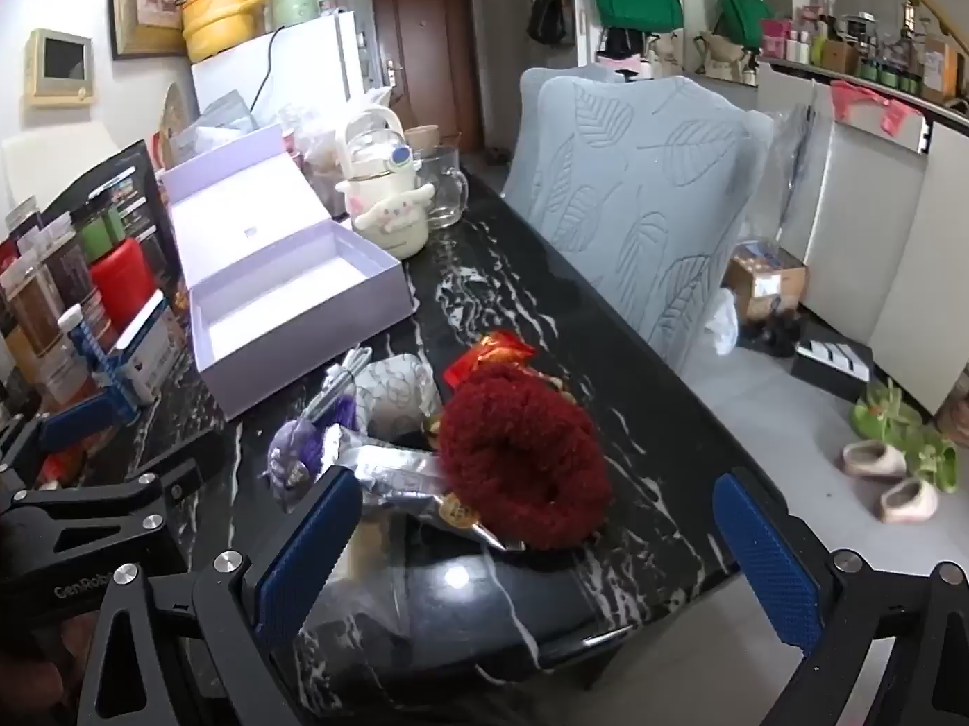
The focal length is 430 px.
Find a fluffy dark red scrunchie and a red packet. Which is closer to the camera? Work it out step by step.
Fluffy dark red scrunchie: pixel (521, 453), depth ~ 21.6 cm
Red packet: pixel (495, 347), depth ~ 31.8 cm
Depths: 21.6 < 31.8
Closer to the camera: fluffy dark red scrunchie
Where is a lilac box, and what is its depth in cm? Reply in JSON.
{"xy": [287, 287], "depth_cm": 48.9}
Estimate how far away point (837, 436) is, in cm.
109.6
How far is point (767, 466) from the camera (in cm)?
106.2
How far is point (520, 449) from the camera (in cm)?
21.3
